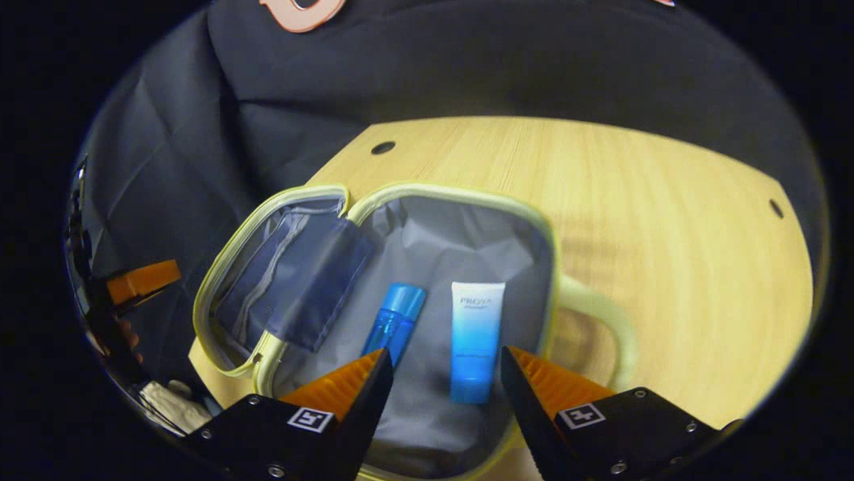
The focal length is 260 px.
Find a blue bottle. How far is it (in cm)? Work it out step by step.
Location: (393, 325)
Edges: (376, 316), (412, 332)
Apparent size = sqrt((412 - 376)**2 + (332 - 316)**2) = 39 px
Actual size ~ 3.7 cm
Depth = focal length * actual size / apparent size = 260 * 3.7 / 39 = 24.7 cm
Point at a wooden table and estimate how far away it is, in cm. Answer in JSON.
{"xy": [646, 204], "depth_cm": 24.7}
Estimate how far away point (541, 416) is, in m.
0.077
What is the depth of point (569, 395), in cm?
8.5
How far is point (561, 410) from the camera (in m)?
0.075
